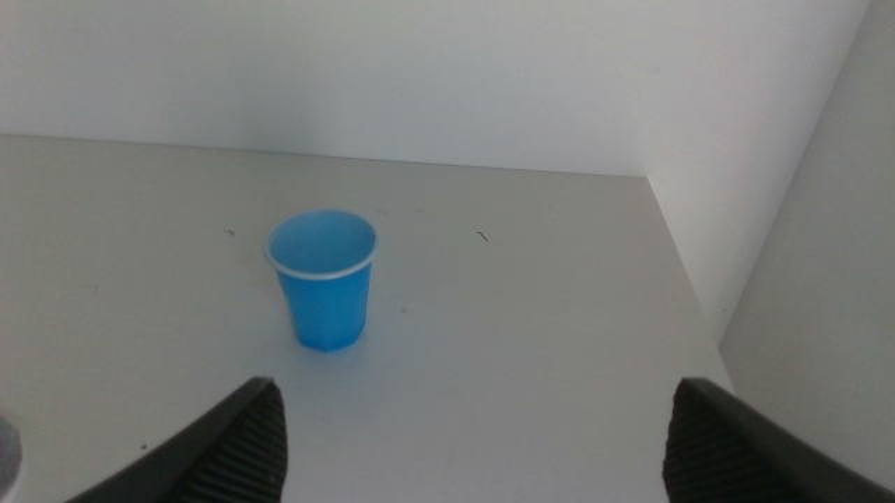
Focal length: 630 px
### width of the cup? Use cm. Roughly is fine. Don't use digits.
six centimetres

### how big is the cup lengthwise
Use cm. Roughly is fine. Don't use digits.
nine centimetres

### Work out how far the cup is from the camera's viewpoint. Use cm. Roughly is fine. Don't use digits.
forty-three centimetres

